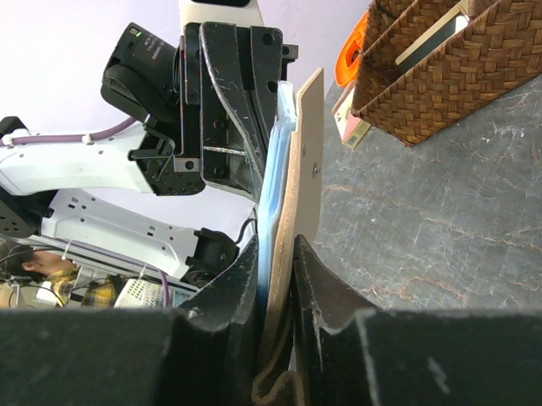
Work out how far left or right the wicker basket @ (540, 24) is from the claw.
[A] 18 centimetres right [B] 18 centimetres left

A

In this picture, how far from the camera is the wicker basket?
[A] 40 centimetres [B] 26 centimetres

B

